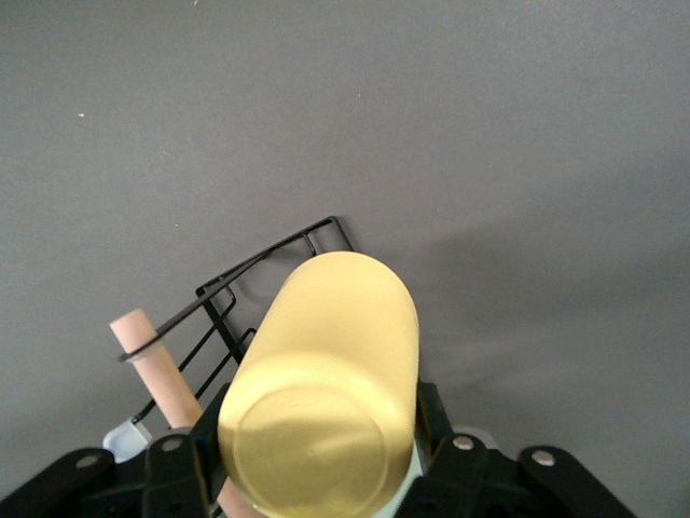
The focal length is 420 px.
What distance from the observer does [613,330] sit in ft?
1.07

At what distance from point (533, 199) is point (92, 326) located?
388mm

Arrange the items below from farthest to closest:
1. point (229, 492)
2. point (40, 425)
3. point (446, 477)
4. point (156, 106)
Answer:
1. point (40, 425)
2. point (156, 106)
3. point (229, 492)
4. point (446, 477)

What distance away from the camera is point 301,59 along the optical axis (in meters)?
0.30

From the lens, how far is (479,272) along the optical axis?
32.6cm

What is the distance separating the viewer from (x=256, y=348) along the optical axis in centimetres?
13.4

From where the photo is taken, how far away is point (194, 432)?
0.12m

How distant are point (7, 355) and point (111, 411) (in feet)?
0.36

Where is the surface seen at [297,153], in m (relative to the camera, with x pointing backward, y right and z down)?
(-0.321, -0.039, -0.082)

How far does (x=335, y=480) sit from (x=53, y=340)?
375 millimetres

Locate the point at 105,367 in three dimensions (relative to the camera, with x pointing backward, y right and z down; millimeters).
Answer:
(-381, -224, 98)

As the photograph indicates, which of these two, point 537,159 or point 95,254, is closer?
point 537,159

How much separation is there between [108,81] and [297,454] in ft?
1.09

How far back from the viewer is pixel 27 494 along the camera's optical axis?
0.09m

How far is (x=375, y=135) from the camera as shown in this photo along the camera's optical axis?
31.2 centimetres

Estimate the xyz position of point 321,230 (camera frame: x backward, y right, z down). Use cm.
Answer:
(-33.1, -2.1, -2.4)

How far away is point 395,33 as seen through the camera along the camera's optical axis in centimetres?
29.5

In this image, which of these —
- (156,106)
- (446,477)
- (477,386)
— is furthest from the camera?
(477,386)

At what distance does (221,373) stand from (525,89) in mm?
333

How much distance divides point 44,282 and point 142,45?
22.2cm

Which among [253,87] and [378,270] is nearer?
[378,270]

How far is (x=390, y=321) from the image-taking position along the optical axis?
152 millimetres

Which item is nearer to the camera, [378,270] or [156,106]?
[378,270]
